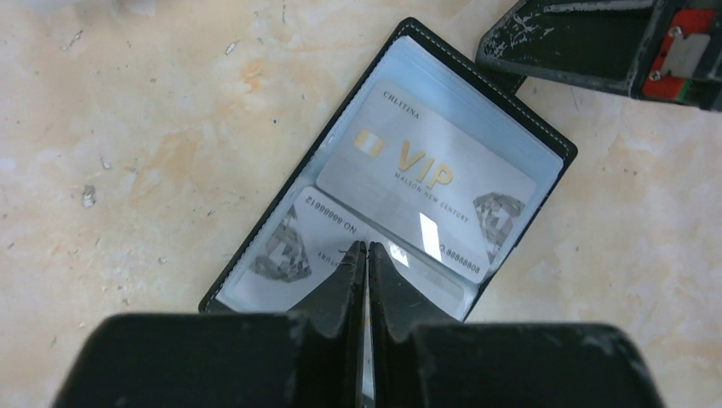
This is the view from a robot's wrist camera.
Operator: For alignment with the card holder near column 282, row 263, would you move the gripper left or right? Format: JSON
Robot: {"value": "left"}
